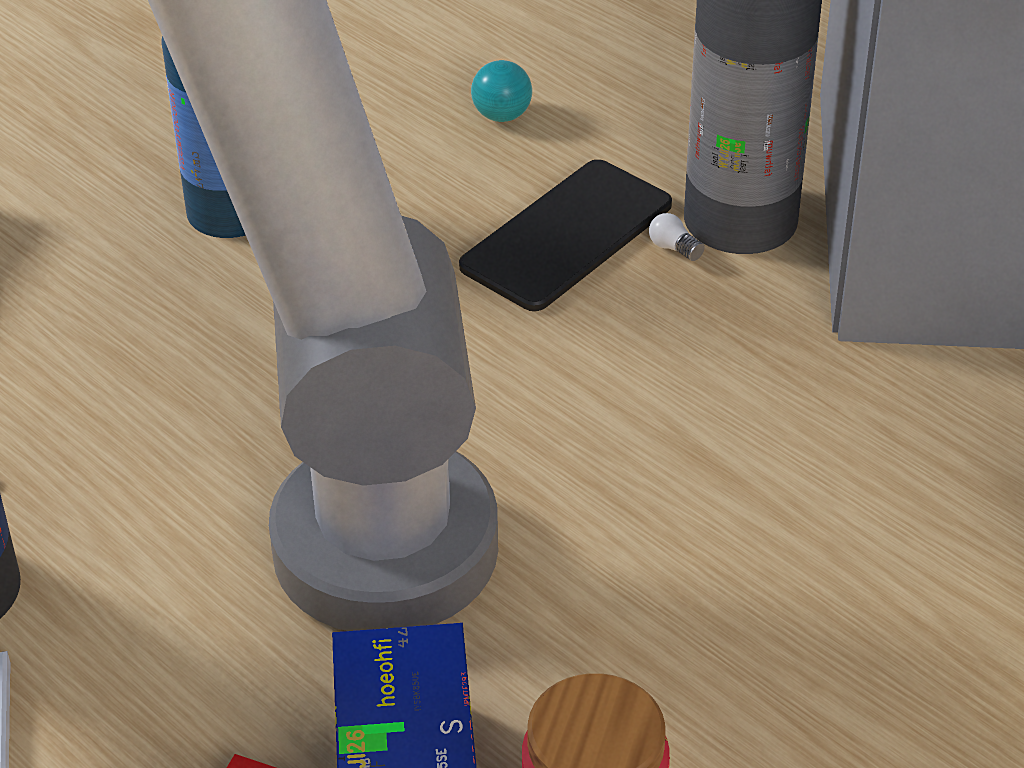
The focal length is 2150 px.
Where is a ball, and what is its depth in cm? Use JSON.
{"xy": [501, 91], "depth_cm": 147.9}
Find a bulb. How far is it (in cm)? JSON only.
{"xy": [674, 236], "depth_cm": 139.2}
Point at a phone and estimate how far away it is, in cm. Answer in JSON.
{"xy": [564, 235], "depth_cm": 140.7}
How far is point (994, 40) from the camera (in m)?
1.182
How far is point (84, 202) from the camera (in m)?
1.449
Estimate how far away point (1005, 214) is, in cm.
126.5
